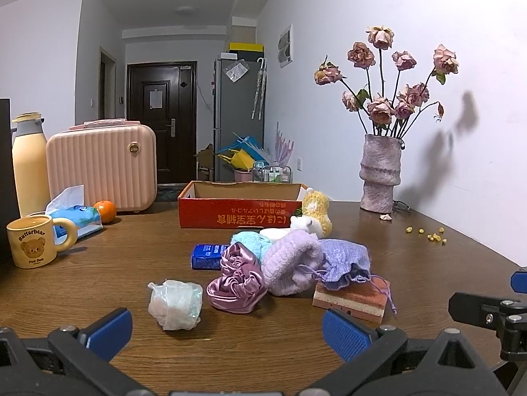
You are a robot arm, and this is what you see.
distance between the yellow flask at (29, 166) and the yellow bear mug at (32, 246)	15 in
closest to lens, the pink case at (102, 166) or the pink layered sponge at (352, 300)	The pink layered sponge
farthest of the purple drawstring pouch at (346, 264) and the yellow flask at (29, 166)	The yellow flask
depth to the mauve satin scrunchie at (237, 284)	14 in
